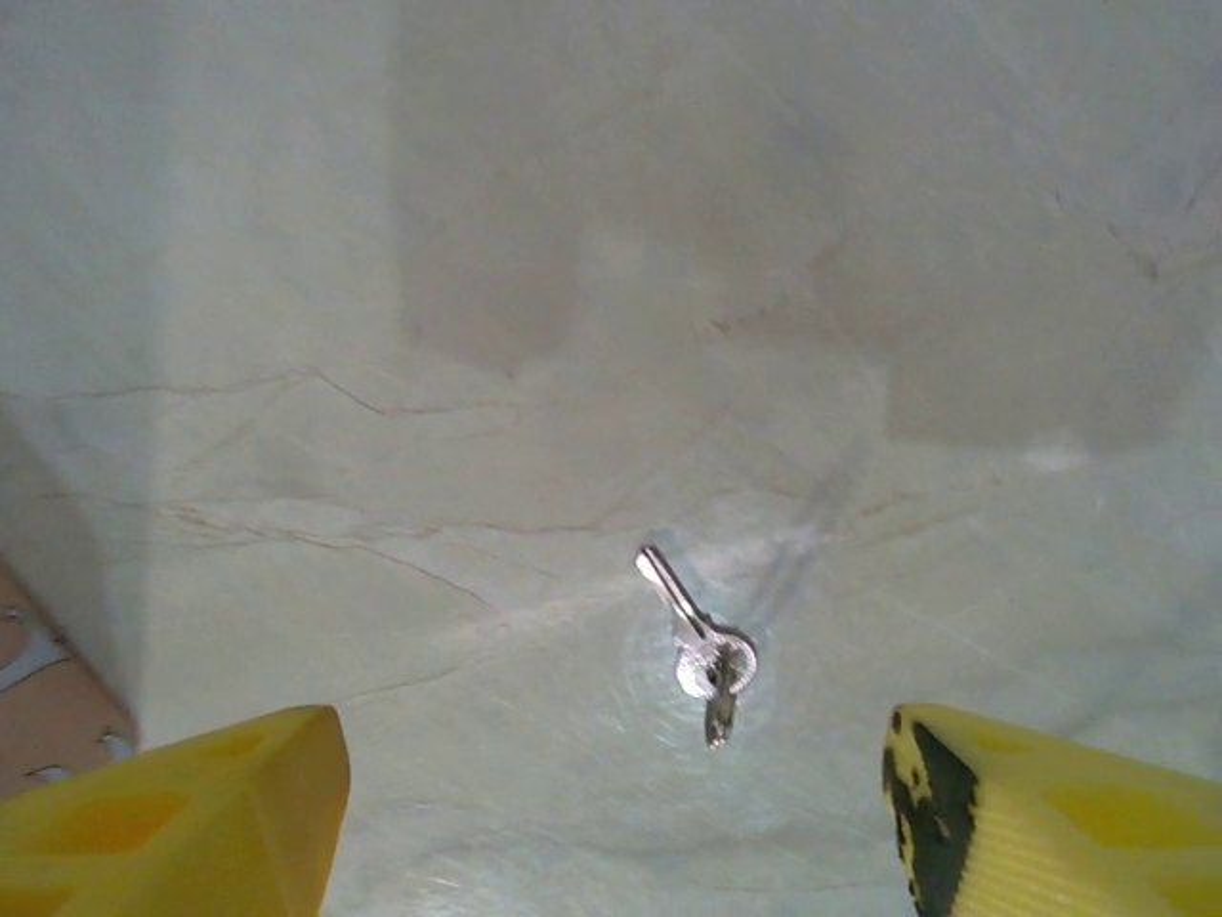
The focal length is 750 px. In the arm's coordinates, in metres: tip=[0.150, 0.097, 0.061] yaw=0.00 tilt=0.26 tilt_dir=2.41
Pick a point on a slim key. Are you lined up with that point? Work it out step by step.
Slim key: pixel (692, 640)
Spot straight below the gripper: (667, 566)
Error right in the picture: about 0.005 m
Error up in the picture: about -0.015 m
Picture right, in the arm's axes = (cos(yaw), sin(yaw)) = (cos(0.00), sin(0.00)) = (1.000, 0.000)
Picture up, in the arm's axes = (-sin(yaw), cos(yaw)) = (0.000, 1.000)
Move = error right * picture right + error up * picture up = 0.005 * (1.000, 0.000) + (-0.015) * (0.000, 1.000) = (0.005, -0.015) m
Goal = tip + move = (0.150, 0.097) + (0.005, -0.015) = (0.155, 0.082) m
Distance to move = sqrt(0.005^2 + (-0.015)^2) = 0.016 m
Lined up (within 0.02 m)? 0.016 < 0.02, so yes
